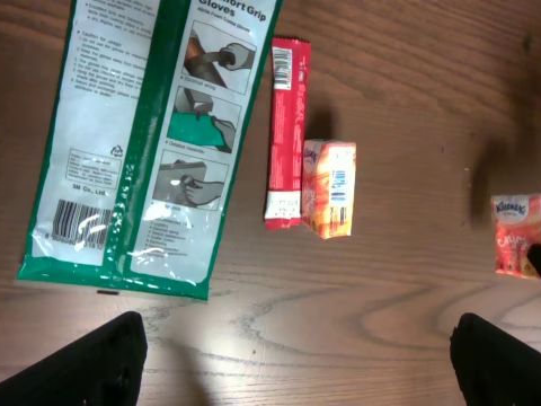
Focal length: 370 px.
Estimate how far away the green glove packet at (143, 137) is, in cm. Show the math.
Actual size ~ 13.3 cm
Opposite edges: (52, 119), (239, 157)
Apparent size = sqrt((239 - 52)**2 + (157 - 119)**2) = 191 px
Depth = focal length * actual size / apparent size = 370 * 13.3 / 191 = 25.8 cm
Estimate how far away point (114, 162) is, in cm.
26.3
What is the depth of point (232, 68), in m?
0.28
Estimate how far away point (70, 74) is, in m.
0.25
